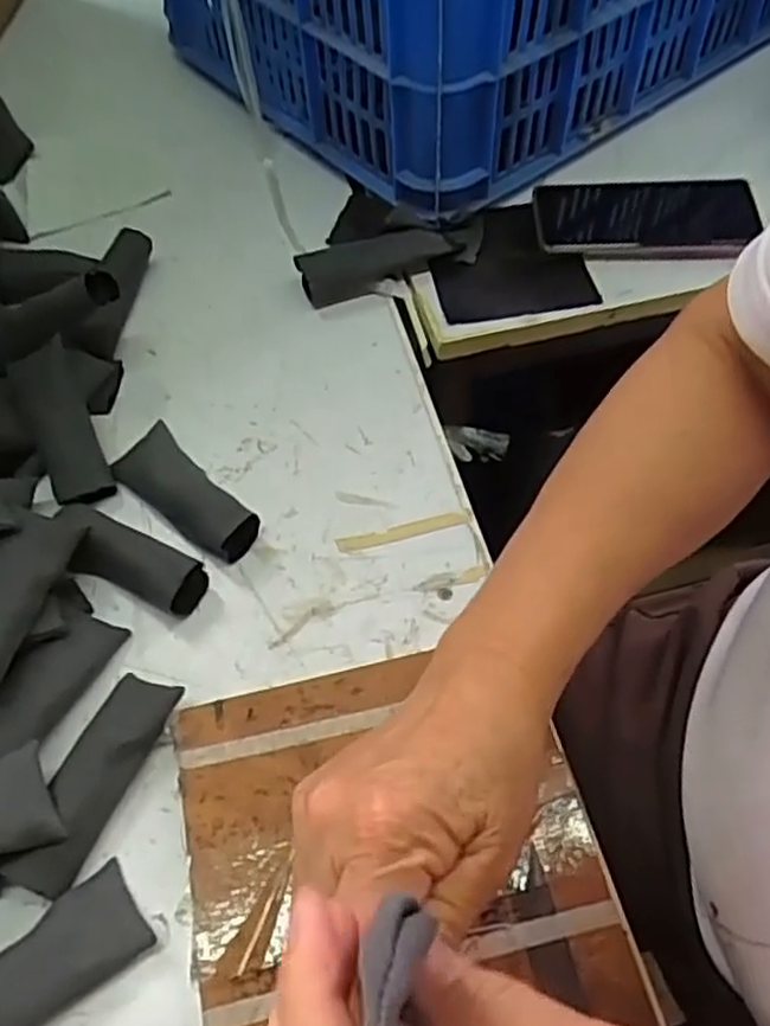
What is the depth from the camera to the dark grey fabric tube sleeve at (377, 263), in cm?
55.8
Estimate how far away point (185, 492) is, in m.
0.454
